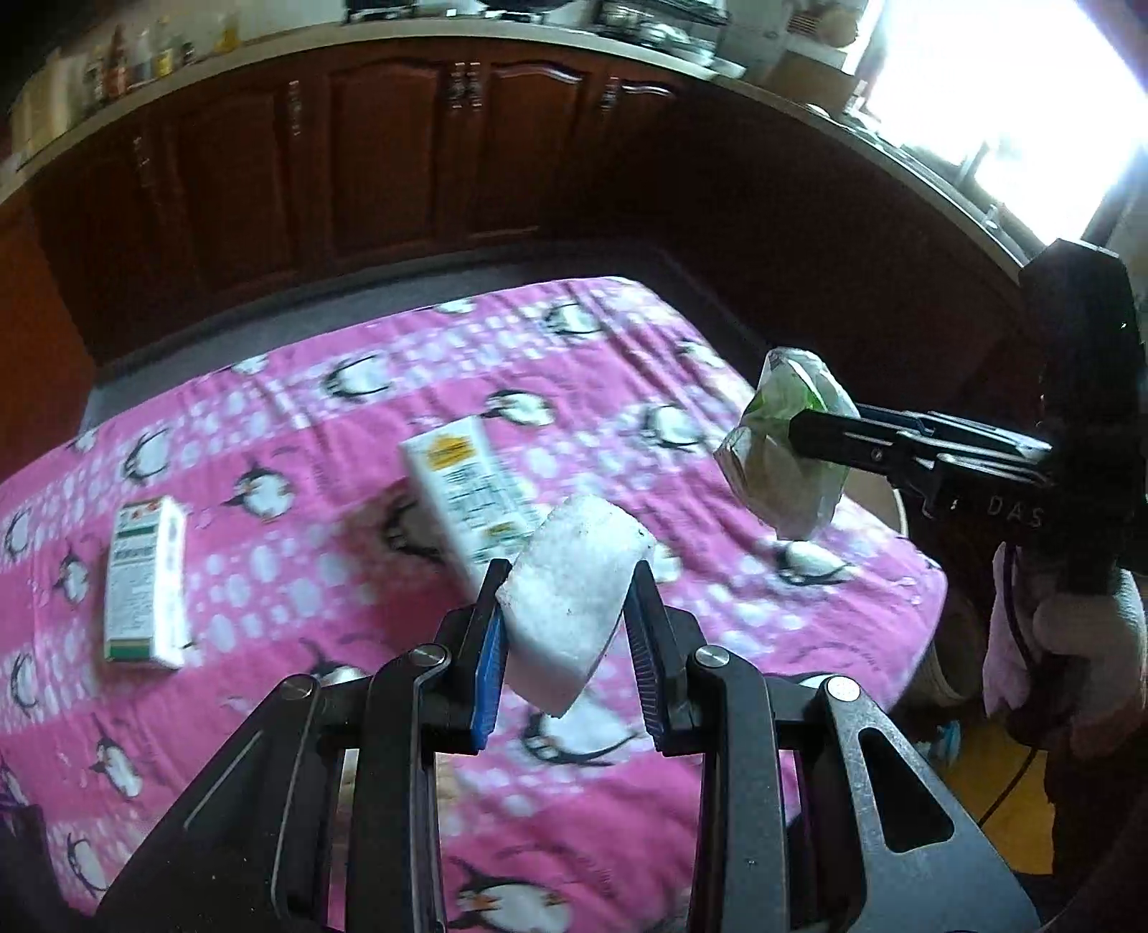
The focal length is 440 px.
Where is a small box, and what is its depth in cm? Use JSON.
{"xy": [476, 503], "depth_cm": 22.8}
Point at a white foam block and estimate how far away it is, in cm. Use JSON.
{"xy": [564, 591], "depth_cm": 10.6}
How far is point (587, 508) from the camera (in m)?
0.129
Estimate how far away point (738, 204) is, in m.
1.140
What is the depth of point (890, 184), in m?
0.700
